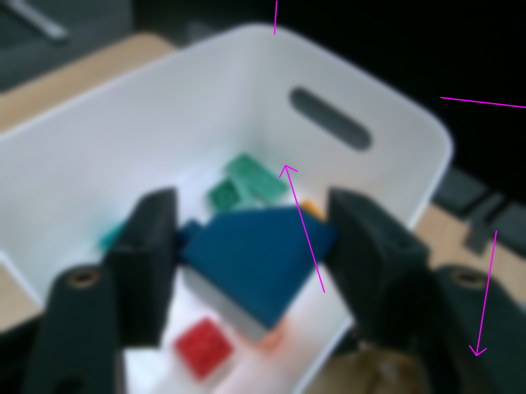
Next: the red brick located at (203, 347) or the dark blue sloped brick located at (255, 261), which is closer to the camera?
dark blue sloped brick
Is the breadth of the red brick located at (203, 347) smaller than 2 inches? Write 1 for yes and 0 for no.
1
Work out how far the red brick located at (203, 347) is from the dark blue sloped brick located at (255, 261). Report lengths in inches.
7.4
